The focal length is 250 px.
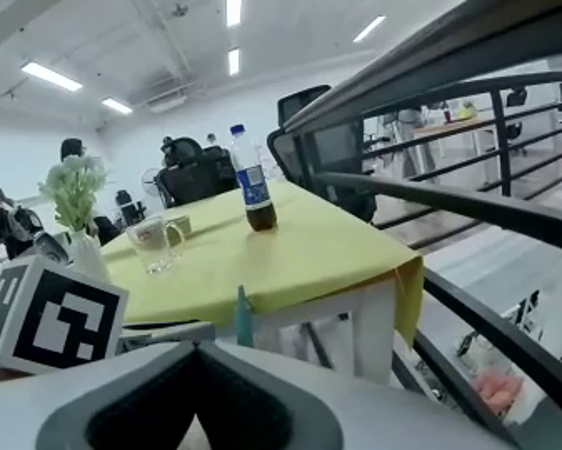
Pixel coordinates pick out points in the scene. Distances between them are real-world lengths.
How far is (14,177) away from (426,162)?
5.60 meters

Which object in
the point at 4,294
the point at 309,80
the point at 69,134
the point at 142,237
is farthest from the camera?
the point at 309,80

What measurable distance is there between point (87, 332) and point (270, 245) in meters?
0.37

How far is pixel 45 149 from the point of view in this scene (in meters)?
3.34

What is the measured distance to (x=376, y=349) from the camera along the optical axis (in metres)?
0.39

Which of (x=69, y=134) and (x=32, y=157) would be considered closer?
(x=32, y=157)

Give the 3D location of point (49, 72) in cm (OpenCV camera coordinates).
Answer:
(-276.5, -203.4, 198.7)

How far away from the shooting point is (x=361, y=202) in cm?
147.8

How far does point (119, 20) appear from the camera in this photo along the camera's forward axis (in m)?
2.50

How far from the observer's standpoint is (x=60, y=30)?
196.1cm

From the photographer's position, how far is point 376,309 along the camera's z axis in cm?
36.5

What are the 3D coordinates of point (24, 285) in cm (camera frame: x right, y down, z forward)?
(-12.6, 3.3, 8.2)

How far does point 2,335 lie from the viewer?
0.219ft

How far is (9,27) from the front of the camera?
644mm

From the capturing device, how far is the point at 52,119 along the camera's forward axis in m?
3.58

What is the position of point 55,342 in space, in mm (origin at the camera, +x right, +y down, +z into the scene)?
(-110, 64, 88)

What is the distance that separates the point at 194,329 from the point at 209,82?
6.48 m

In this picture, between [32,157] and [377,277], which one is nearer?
[377,277]

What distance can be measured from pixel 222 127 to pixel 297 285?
596.0 centimetres

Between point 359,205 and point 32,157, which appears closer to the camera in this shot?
point 359,205

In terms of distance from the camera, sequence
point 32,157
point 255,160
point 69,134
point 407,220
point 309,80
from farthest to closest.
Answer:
point 309,80, point 69,134, point 32,157, point 407,220, point 255,160

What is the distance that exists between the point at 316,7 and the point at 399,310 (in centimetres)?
576.4

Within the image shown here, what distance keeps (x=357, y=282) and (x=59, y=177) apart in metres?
0.57
